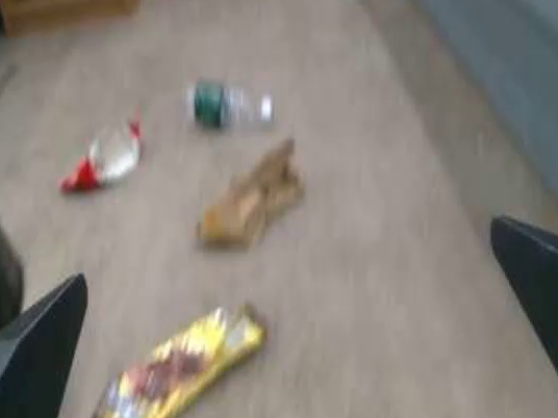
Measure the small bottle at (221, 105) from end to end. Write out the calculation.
Real span ~ 15.3 cm
Edges: (188, 105), (272, 105)
Apparent span = 272 - 188 = 84 px
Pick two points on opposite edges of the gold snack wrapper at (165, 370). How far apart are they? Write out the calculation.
Real span ~ 7.0 cm
Edges: (151, 352), (191, 402)
Apparent span = sqrt((191 - 151)**2 + (402 - 352)**2) = 64 px
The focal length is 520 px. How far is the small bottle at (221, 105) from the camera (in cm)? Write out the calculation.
Distance from the camera = focal length * real span / apparent span = 520 * 15.3 / 84 = 94.7 cm
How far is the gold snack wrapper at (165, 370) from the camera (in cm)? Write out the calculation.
Distance from the camera = focal length * real span / apparent span = 520 * 7.0 / 64 = 56.9 cm
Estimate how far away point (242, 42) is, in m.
1.267
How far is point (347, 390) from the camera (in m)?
0.538
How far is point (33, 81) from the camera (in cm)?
128.5
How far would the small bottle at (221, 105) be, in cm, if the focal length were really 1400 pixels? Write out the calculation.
Distance from the camera = focal length * real span / apparent span = 1400 * 15.3 / 84 = 255.0 cm
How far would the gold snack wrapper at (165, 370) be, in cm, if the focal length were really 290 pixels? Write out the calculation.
Distance from the camera = focal length * real span / apparent span = 290 * 7.0 / 64 = 31.7 cm
